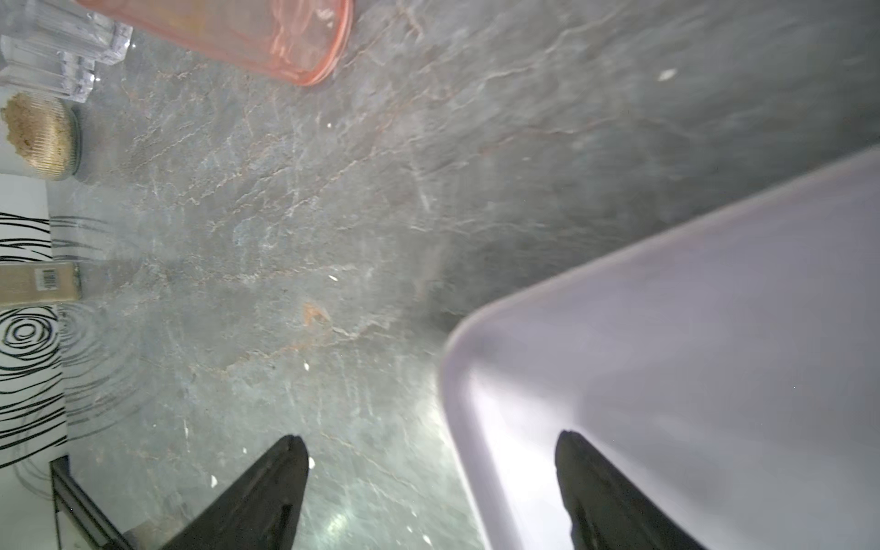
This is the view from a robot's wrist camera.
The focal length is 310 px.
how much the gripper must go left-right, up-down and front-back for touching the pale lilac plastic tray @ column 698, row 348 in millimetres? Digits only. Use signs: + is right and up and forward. (+79, +29, +8)
